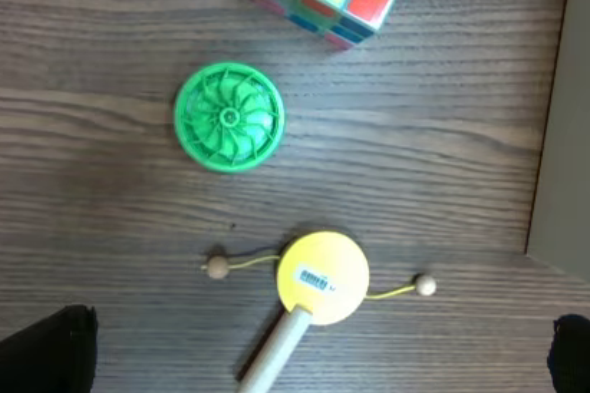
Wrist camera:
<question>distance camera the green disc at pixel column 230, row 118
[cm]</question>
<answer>It's roughly 21.6 cm from the lens.</answer>
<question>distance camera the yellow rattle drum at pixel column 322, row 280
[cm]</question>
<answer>It's roughly 24.7 cm from the lens.</answer>
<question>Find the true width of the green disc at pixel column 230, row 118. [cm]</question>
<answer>That'd be about 5.2 cm.</answer>
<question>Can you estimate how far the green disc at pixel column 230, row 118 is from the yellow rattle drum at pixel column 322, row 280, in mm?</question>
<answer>Somewhere around 98 mm.</answer>
